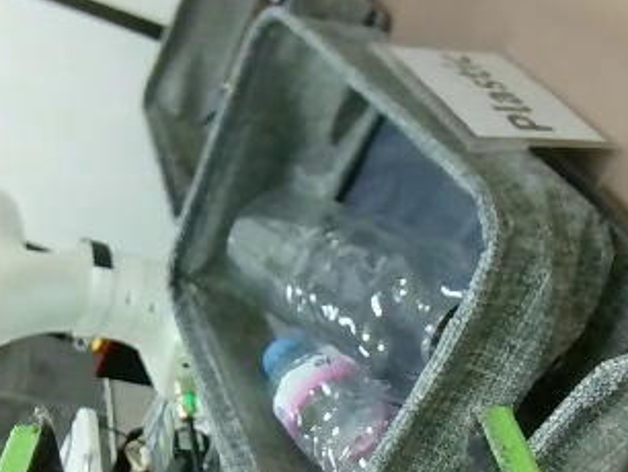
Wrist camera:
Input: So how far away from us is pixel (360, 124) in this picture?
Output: 20.5 in.
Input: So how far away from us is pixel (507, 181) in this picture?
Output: 11.0 in.
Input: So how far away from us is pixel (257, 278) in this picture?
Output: 18.3 in.
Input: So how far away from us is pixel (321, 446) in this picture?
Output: 14.9 in.
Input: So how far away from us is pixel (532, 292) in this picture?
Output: 10.4 in.
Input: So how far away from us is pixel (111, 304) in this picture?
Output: 33.7 in.
